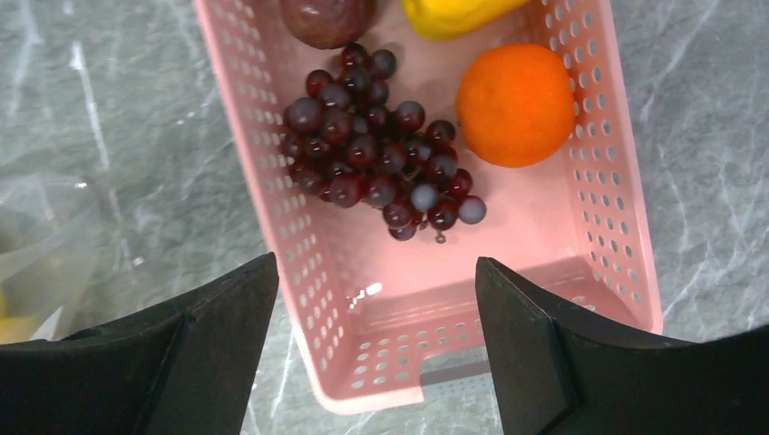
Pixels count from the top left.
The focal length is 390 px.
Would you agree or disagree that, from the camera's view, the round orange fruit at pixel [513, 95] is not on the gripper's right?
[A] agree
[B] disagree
B

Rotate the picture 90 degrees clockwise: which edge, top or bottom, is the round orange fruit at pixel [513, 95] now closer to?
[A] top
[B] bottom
B

